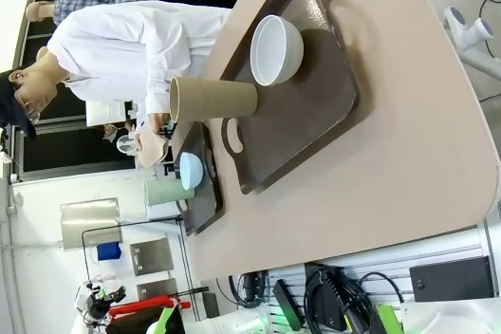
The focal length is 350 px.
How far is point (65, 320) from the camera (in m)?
3.858
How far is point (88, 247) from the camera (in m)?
4.165
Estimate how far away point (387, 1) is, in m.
0.341
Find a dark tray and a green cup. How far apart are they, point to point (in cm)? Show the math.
Dark tray: at (296, 119), depth ≈ 54.8 cm
Green cup: at (160, 190), depth ≈ 105.8 cm
Gap in the image plane ≈ 39.4 cm
Depth gap = 105.8 − 54.8 = 51.0 cm
Straight-line distance = √(gap in the image plane² + depth gap²) = √(39.4² + 51.0²) = 64.4 cm
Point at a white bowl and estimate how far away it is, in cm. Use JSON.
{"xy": [266, 56], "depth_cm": 53.2}
